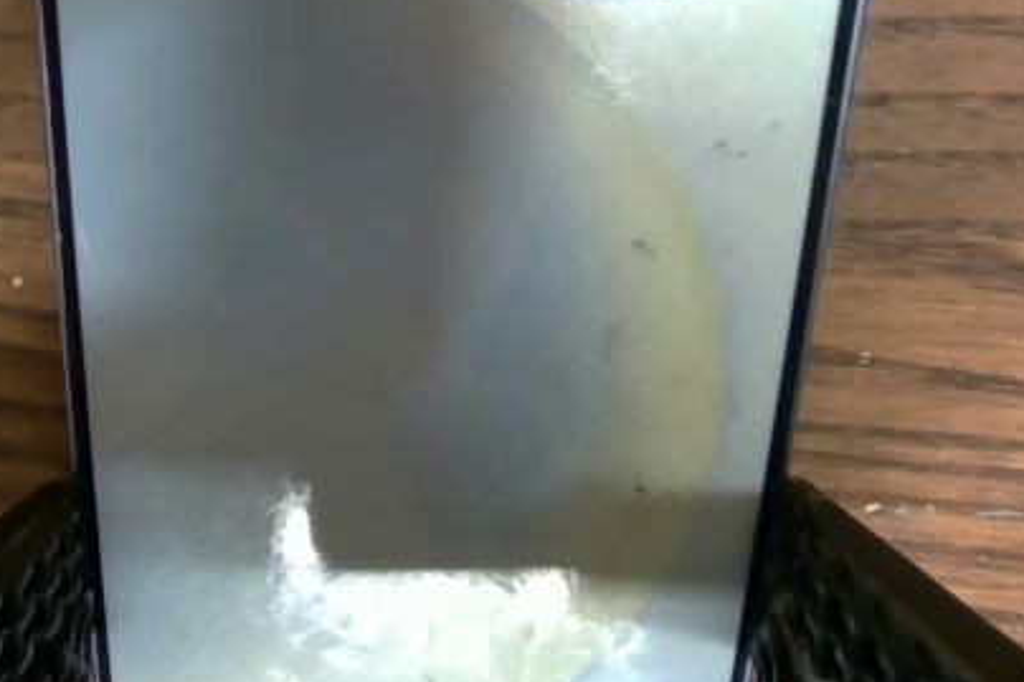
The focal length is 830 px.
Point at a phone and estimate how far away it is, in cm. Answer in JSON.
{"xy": [452, 11], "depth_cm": 7.7}
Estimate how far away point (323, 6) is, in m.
0.078
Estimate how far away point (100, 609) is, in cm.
9.5
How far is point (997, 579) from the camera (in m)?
0.099
